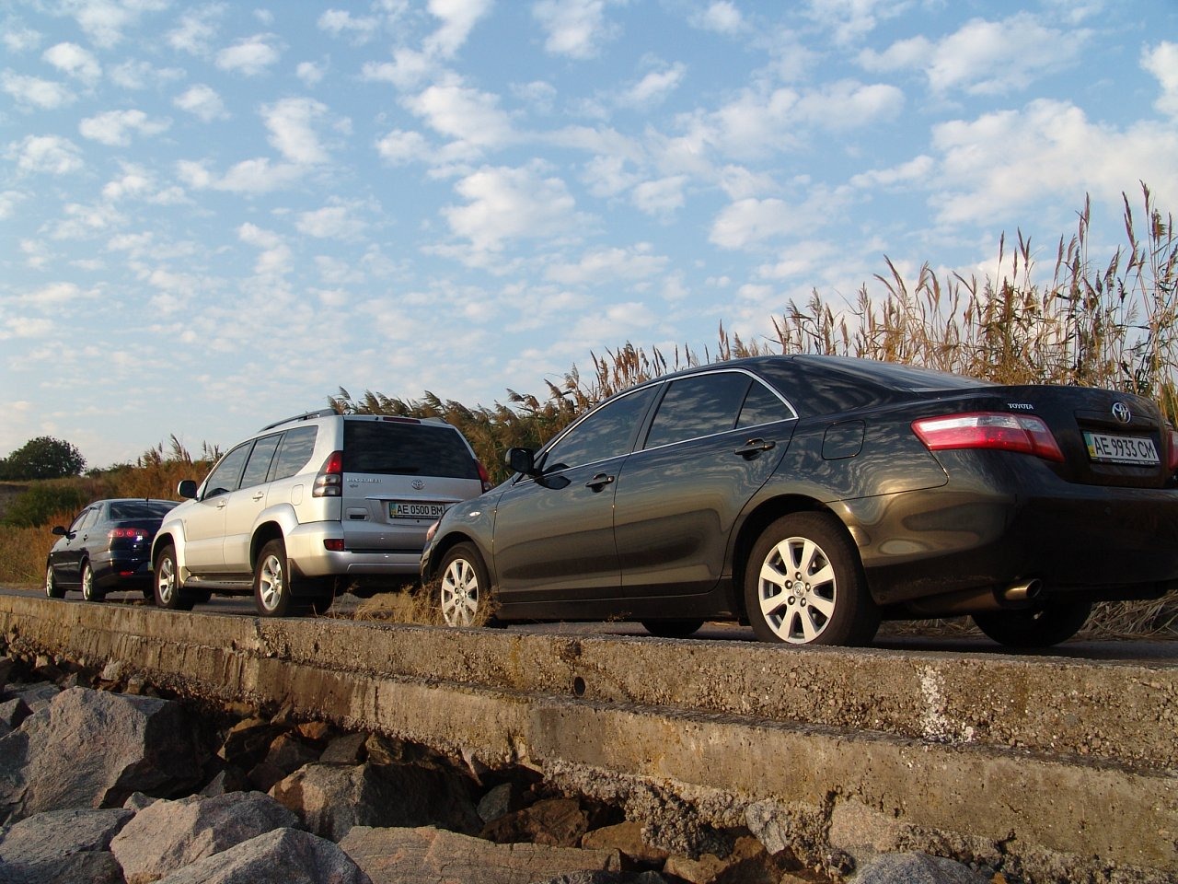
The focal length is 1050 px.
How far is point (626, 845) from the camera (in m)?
3.787
